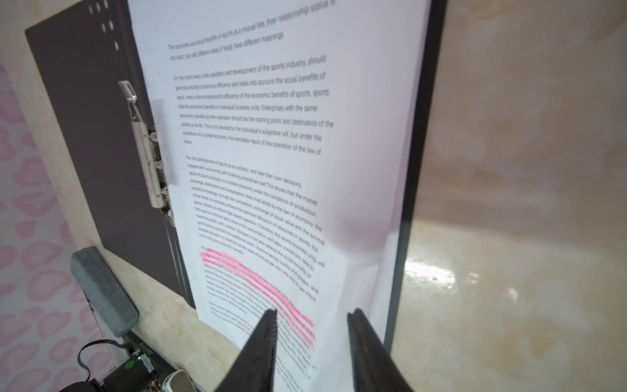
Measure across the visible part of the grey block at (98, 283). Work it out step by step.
Actual size ≈ 16.6 cm
Edge pixels: (77, 251), (129, 330)
Size in pixels = √((129 - 77)² + (330 - 251)²) = 95 px
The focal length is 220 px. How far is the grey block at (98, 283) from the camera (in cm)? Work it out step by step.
Depth = focal length × actual size / size in pixels = 220 × 16.6 / 95 = 38.4 cm
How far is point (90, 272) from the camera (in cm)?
39.5
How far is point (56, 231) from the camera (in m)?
0.53
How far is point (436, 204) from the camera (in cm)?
11.1
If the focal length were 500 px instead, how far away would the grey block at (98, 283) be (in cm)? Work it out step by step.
Depth = focal length × actual size / size in pixels = 500 × 16.6 / 95 = 87.4 cm
